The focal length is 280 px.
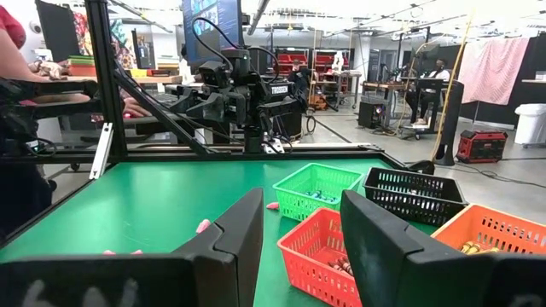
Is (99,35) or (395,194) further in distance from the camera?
(99,35)

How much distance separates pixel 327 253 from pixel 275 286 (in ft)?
0.332

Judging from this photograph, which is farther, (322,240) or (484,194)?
(484,194)

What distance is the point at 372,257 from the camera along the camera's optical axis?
0.073 m

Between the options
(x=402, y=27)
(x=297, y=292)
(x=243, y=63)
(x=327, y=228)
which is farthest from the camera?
(x=402, y=27)

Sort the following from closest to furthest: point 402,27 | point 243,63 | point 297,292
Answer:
point 297,292 → point 243,63 → point 402,27

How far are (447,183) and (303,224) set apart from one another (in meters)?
0.352

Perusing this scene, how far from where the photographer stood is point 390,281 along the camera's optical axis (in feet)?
0.212

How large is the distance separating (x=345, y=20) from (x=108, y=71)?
4.446 meters

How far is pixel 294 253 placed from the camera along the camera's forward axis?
328 millimetres

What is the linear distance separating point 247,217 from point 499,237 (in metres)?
0.507

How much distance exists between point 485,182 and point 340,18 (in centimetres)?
323.4

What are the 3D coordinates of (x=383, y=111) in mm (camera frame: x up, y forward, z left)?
(629, 3991, -1551)

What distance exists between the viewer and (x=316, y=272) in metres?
0.315

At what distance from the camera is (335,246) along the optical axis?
427 mm

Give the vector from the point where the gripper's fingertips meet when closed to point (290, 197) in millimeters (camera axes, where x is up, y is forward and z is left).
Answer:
(-59, 393, -15)

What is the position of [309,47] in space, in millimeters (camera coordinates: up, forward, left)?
(1783, 4568, -543)

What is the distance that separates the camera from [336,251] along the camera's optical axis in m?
0.426

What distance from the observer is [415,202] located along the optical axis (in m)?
0.506

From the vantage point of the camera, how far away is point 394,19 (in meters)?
4.324

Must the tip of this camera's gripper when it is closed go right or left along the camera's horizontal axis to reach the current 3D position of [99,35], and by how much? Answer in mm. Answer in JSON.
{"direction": "left", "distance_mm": 429}

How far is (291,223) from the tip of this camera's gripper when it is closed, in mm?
409

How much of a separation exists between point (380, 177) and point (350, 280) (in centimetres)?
39.0

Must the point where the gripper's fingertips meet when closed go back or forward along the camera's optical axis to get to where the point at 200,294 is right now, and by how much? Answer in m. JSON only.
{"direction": "back", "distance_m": 0.068}

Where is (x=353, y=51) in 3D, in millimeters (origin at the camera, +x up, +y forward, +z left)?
(1709, 4554, -1278)

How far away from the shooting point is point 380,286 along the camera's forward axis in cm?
6.9

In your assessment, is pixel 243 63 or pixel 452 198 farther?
pixel 243 63
